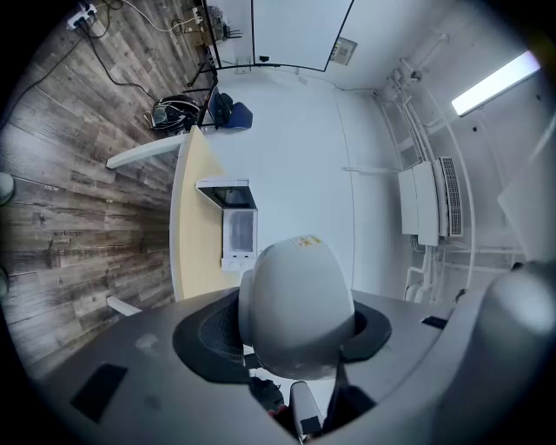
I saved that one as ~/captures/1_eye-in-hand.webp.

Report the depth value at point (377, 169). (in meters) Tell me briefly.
1.46 metres.

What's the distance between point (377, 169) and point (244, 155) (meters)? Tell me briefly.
Straight line: 1.73 metres.

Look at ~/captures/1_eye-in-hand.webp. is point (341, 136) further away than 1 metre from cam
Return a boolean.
true

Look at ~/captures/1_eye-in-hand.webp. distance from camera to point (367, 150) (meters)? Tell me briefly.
About 1.53 metres.

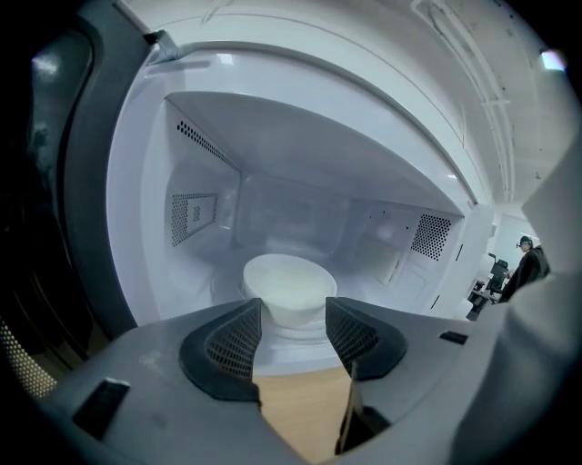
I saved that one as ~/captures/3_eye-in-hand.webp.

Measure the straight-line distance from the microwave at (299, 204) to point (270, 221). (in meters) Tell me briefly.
Somewhere around 0.08 metres.

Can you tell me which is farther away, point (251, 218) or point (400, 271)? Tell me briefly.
That would be point (251, 218).

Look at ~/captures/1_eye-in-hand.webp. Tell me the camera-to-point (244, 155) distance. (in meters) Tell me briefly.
I'd say 1.41 metres.

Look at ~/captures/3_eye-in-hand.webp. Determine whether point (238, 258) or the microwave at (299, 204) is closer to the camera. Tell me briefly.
Point (238, 258) sits closer.

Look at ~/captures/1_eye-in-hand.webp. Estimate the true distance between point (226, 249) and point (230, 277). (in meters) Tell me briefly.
Around 0.31 metres.

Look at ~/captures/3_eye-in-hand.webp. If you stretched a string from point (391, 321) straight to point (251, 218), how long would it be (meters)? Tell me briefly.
Approximately 0.29 metres.

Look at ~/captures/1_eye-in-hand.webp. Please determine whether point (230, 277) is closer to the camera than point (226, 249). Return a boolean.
false

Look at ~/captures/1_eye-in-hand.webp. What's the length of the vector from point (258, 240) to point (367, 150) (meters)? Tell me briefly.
Just about 1.93 metres.

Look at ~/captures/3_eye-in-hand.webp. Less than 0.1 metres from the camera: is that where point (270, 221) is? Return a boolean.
false

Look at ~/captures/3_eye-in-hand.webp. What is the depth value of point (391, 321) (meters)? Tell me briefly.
Roughly 0.05 metres.

